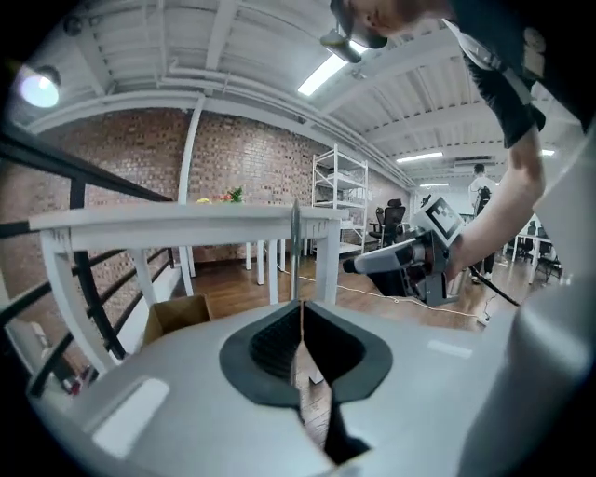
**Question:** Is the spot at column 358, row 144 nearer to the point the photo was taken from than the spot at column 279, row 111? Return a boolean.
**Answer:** False

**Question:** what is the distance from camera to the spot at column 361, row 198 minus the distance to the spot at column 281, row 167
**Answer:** 1.30 meters.

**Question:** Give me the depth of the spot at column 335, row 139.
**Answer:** 2.73 meters.

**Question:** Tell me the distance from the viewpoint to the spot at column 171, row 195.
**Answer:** 1.39 meters.

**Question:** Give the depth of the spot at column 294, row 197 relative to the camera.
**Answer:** 2.41 meters.

